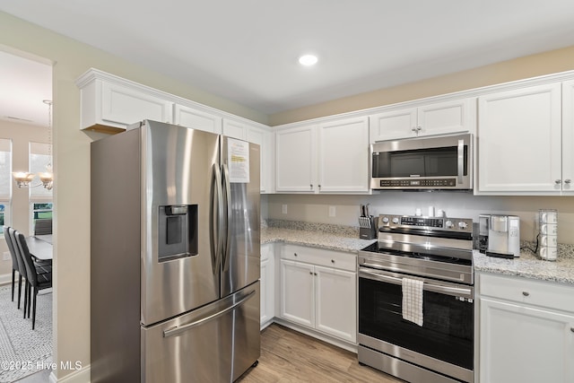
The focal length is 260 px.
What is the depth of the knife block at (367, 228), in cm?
269.5
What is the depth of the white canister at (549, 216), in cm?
188.8
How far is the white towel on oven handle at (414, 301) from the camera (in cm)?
194.9
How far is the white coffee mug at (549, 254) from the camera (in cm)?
186.8
